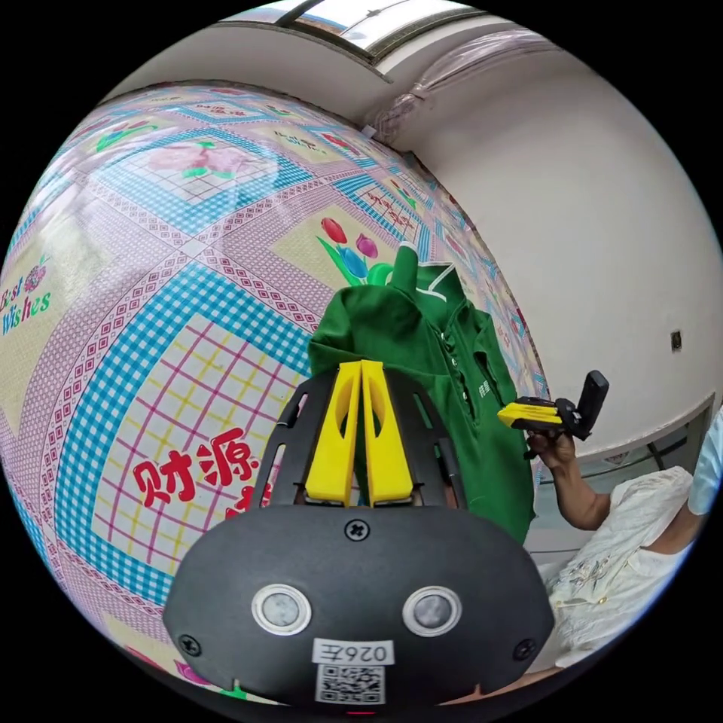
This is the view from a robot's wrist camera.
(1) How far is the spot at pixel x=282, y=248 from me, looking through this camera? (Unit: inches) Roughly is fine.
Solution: 8 inches
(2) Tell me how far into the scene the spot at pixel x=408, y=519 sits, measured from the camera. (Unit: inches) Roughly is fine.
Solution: 2 inches
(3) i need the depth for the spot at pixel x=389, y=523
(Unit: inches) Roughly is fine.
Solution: 2 inches
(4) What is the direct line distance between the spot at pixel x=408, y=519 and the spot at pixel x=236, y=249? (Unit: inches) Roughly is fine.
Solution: 10 inches
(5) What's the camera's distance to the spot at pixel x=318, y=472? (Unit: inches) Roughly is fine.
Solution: 3 inches
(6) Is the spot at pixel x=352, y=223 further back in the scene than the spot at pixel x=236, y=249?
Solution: yes
